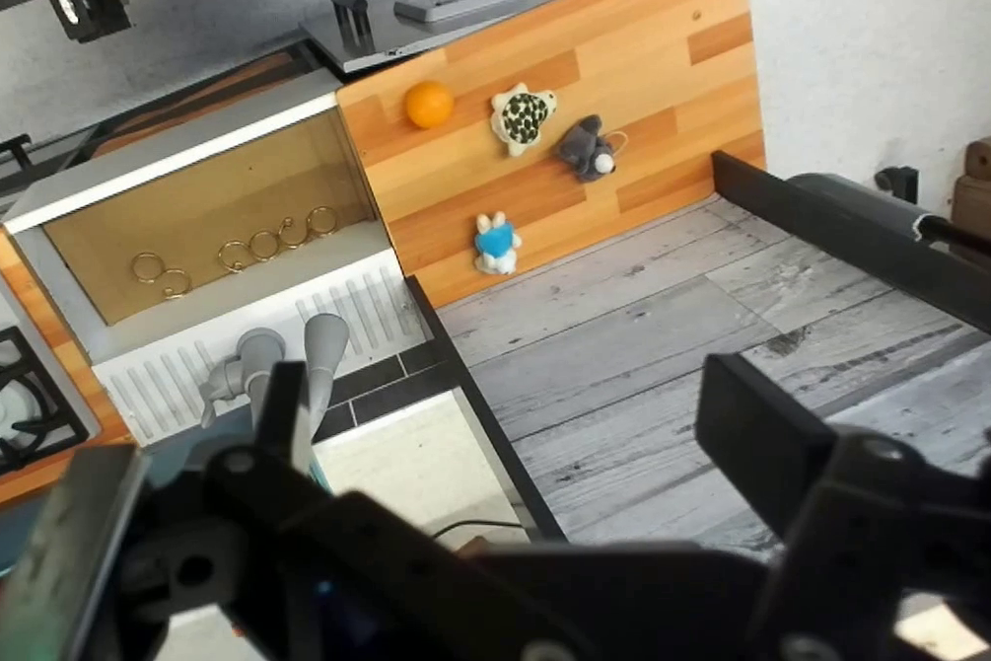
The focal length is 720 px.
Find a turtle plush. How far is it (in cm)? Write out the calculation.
Position in the image: (523, 107)
Edge pixels: (495, 134), (553, 93)
Span in pixels = sqrt((553 - 495)^2 + (134 - 93)^2) = 71 px
True span ≈ 6.9 cm
Depth = focal length * true span / span in pixels = 720 * 6.9 / 71 = 70.0 cm
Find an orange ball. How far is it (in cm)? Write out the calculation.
Position in the image: (426, 102)
Edge pixels: (411, 120), (445, 87)
Span in pixels = sqrt((445 - 411)^2 + (120 - 87)^2) = 47 px
True span ≈ 4.4 cm
Depth = focal length * true span / span in pixels = 720 * 4.4 / 47 = 67.4 cm
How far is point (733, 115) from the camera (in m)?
0.79
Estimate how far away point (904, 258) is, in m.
0.64
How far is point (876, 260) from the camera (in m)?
0.67
